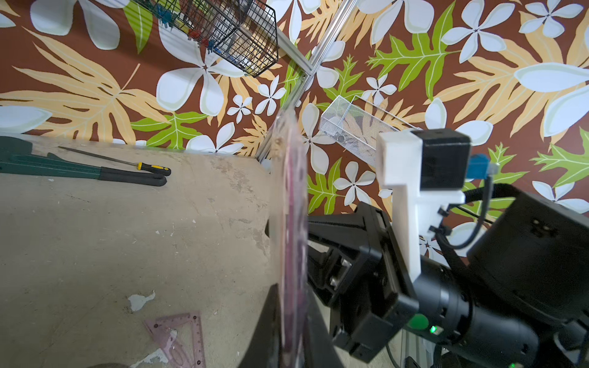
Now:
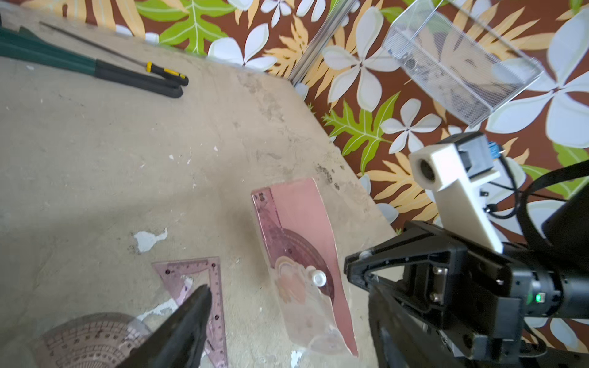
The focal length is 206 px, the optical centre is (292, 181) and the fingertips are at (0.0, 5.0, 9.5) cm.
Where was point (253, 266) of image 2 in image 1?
[229, 316]
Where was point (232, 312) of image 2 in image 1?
[212, 357]
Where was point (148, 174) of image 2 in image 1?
[139, 248]
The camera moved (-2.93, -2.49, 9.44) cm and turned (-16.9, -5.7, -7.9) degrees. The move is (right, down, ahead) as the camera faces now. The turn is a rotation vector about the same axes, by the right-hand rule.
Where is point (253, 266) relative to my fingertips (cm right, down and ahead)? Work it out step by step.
Match in image 1: (229, 316)
Lens distortion: small, but non-square pixels can throw off triangulation
Estimated depth: about 27.2 cm
Right of the camera: about -5.2 cm
Down from the camera: about 10.6 cm
Offset = (right, down, depth) - fingertips = (-5.2, 10.6, 27.2) - (0.0, 5.0, 9.5) = (-5.2, 5.6, 17.7) cm
Between the fingers? no
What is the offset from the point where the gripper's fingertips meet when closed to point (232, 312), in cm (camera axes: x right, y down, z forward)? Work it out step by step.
Match in image 1: (212, 357)
Lens distortion: small
Corrected for the turn = (212, 357) rotated by (16.9, 5.7, 7.9) degrees = (231, 259)
Shift in y = 259 - 312 = -53 px
Pixels from centre = 259 - 181 = 78 px
Depth = (focal length * move down - pixels from centre * move ahead) / shift = (206 * (-2.49) - 78 * 9.44) / (-53) = (-512.94 - 736.32) / (-53) = -1249.26 / (-53) = 23.6 cm
Right of the camera: about -6.9 cm
Down from the camera: about 14.1 cm
Offset = (right, down, depth) - fingertips = (-6.9, 14.1, 23.6) - (0.0, 5.0, 9.5) = (-6.9, 9.1, 14.1) cm
Between the fingers? no
